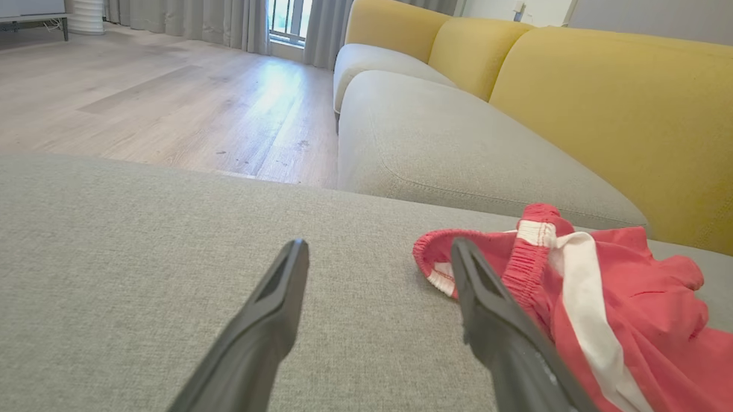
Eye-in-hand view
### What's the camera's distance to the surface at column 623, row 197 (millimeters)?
709 mm

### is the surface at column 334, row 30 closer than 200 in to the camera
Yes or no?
Yes

